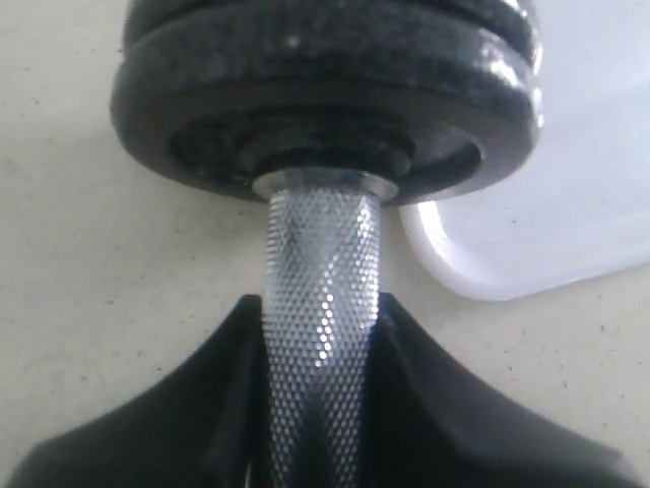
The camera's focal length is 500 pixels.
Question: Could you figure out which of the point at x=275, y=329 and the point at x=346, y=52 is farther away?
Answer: The point at x=275, y=329.

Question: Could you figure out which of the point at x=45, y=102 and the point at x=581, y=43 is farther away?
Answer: The point at x=581, y=43.

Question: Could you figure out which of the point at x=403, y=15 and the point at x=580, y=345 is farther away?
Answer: The point at x=580, y=345.

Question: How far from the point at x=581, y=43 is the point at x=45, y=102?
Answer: Roughly 0.224 m.

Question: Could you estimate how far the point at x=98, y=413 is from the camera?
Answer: Roughly 0.137 m.

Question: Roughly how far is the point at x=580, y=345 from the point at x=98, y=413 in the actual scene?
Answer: Roughly 0.167 m.

